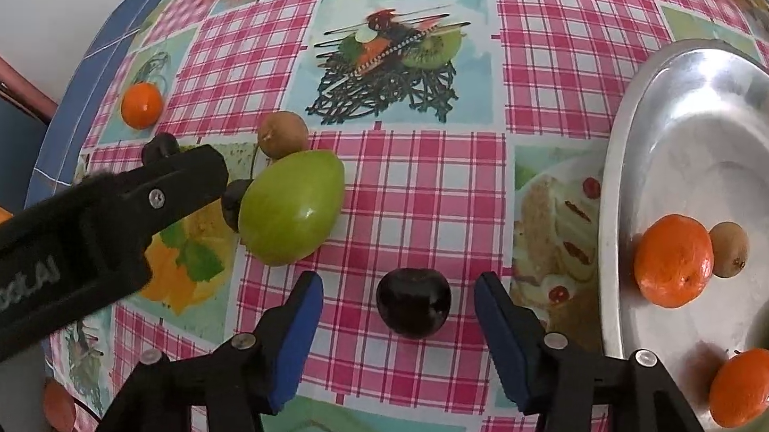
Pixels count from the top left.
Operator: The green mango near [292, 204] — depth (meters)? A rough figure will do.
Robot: 0.12 m
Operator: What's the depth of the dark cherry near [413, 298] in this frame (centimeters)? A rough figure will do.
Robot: 11 cm
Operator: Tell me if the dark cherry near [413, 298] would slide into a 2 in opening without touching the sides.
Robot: yes
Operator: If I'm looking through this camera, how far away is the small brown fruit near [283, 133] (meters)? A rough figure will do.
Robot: 0.15 m
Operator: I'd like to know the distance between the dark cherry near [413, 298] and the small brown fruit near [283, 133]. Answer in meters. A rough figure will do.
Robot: 0.10 m
